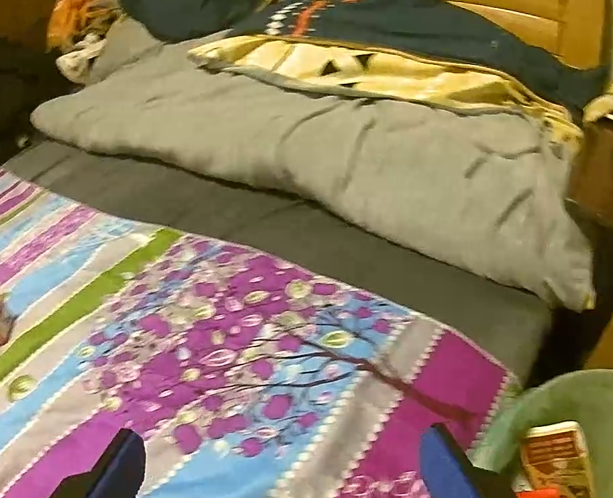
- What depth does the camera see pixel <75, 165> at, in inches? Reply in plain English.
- Pixel <75, 165> lies at roughly 35.2 inches from the camera.
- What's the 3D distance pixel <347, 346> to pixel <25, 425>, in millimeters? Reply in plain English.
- Going straight from pixel <347, 346> to pixel <25, 425> covers 334 millimeters.
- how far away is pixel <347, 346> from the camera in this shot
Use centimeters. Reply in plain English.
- From the lens, pixel <347, 346> is about 36.7 centimeters away.
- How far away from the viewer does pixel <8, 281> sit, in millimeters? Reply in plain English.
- Pixel <8, 281> is at a depth of 526 millimeters.
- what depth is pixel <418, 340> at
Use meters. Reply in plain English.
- The distance from the camera to pixel <418, 340> is 0.369 meters.
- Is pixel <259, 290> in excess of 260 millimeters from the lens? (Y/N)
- Y.
